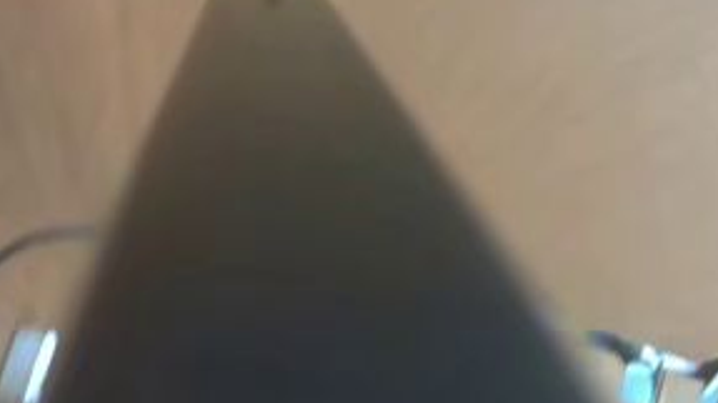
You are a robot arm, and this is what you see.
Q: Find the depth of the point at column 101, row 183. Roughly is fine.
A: The point at column 101, row 183 appears at a camera distance of 30 in.
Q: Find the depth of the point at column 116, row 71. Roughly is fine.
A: The point at column 116, row 71 appears at a camera distance of 27 in.
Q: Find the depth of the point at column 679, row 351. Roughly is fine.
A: The point at column 679, row 351 appears at a camera distance of 44 in.
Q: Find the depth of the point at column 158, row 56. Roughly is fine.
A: The point at column 158, row 56 appears at a camera distance of 28 in.
